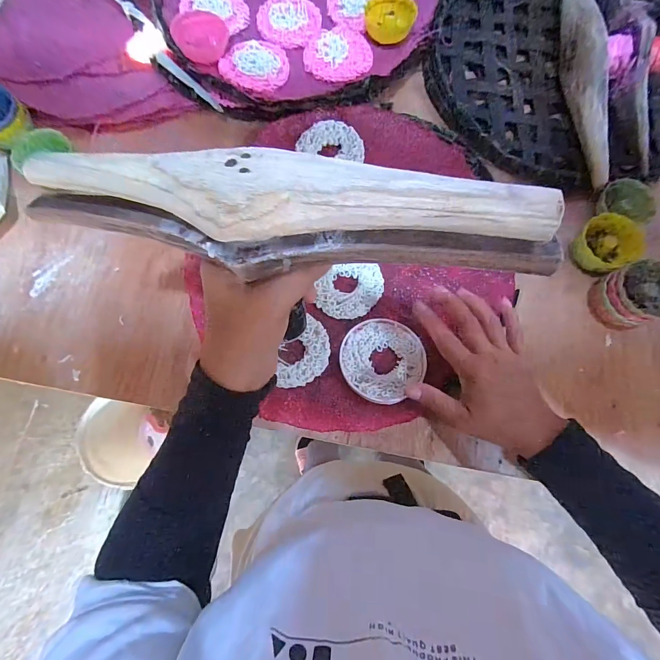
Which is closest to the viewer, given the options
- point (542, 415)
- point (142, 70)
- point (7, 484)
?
point (542, 415)

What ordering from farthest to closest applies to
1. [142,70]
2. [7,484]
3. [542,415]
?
1. [7,484]
2. [142,70]
3. [542,415]

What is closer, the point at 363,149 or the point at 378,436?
the point at 378,436

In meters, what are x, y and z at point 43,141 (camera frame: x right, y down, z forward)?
(-0.322, -0.212, 0.394)

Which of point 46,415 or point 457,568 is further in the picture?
point 46,415

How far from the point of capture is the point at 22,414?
0.71 metres

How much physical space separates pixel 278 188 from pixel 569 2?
20.45 inches

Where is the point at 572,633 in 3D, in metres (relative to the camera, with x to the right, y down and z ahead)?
(0.133, 0.166, 0.192)

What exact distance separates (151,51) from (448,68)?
0.37m

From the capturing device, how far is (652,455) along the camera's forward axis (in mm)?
360

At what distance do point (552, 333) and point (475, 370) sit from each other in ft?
0.48

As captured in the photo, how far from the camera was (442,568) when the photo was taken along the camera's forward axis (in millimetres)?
241

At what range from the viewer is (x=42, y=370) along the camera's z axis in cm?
36.7

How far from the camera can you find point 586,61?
39.4 centimetres

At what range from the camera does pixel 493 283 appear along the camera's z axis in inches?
15.16

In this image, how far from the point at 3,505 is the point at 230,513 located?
57.7 cm

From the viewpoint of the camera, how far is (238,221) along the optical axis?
16.3 cm

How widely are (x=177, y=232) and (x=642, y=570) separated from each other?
0.42 metres

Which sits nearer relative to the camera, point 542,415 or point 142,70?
point 542,415

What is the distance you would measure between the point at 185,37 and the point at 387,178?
41.7 cm

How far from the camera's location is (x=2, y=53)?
1.482 ft

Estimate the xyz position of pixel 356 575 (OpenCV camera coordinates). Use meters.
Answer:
(0.018, 0.170, 0.243)

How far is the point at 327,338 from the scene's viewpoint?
0.37 metres
